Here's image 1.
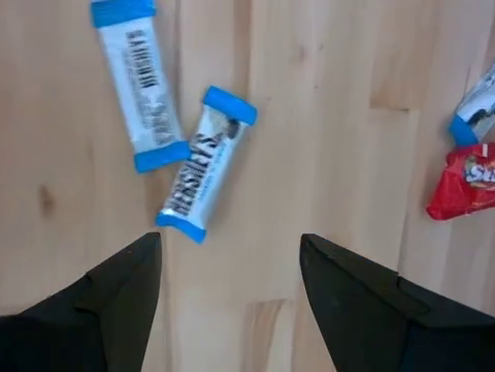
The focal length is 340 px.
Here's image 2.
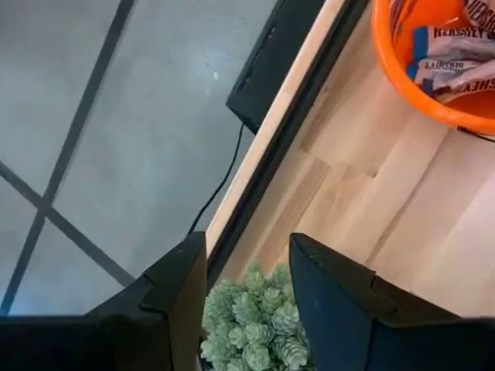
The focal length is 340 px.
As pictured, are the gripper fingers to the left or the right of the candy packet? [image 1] Right.
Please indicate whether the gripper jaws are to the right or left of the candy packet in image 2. Left.
